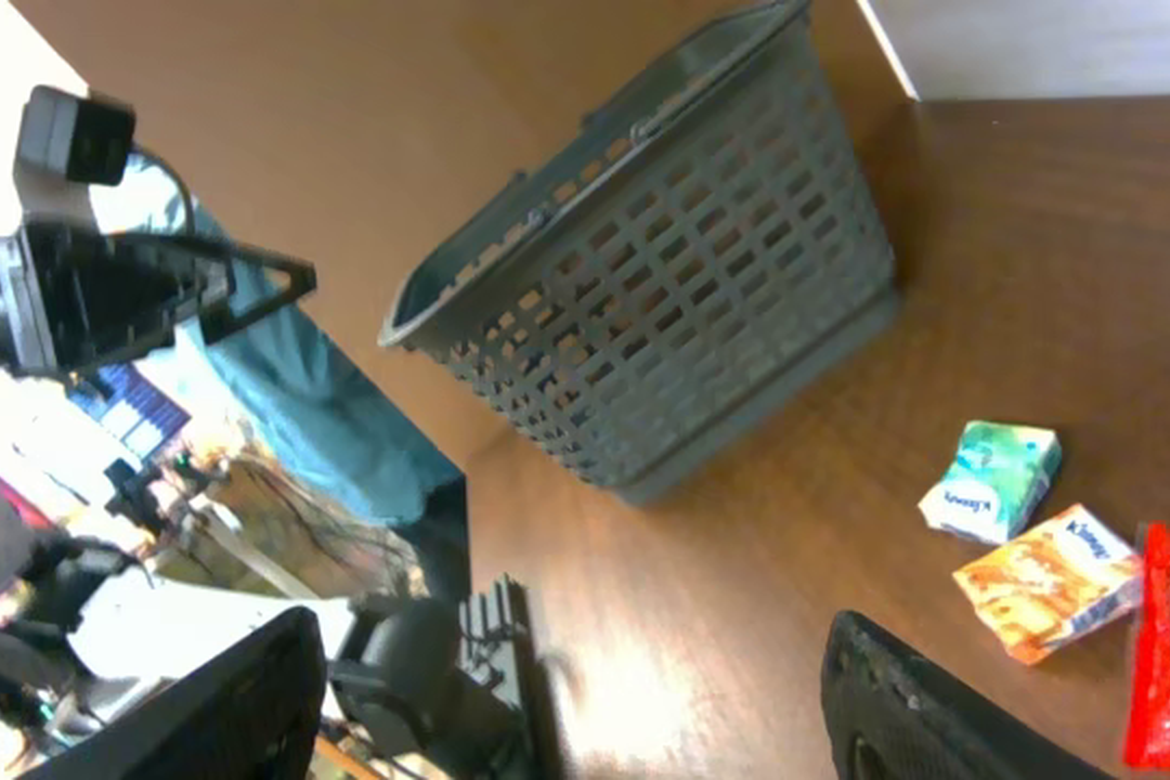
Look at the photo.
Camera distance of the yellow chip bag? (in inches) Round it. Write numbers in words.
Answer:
Fourteen inches.
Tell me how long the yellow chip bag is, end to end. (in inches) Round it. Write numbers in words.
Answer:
Three inches.
